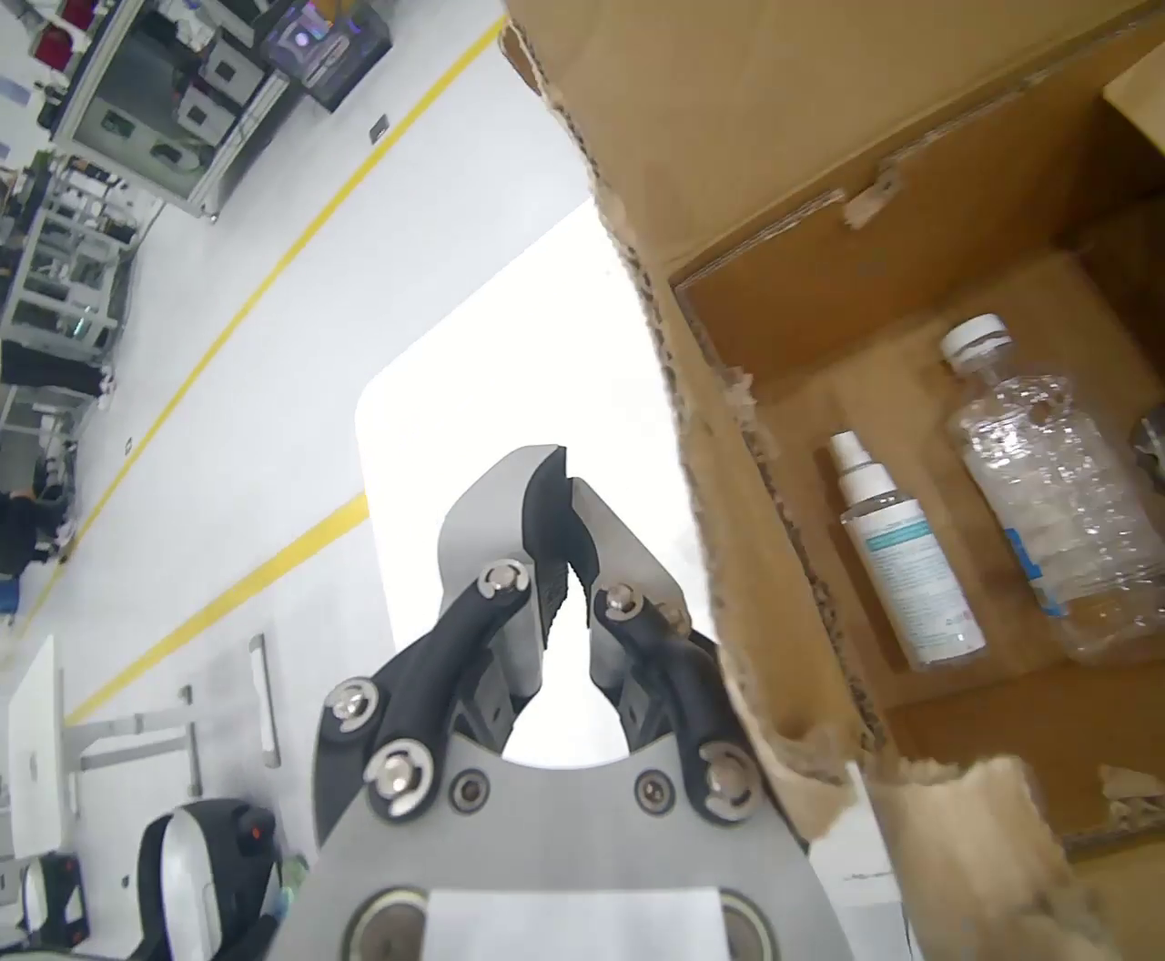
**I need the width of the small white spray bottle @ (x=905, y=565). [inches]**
I'd estimate 1.5 inches.

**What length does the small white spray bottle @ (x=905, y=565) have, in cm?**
It's about 14.0 centimetres long.

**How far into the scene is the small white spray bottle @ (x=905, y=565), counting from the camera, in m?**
I'd estimate 0.232 metres.

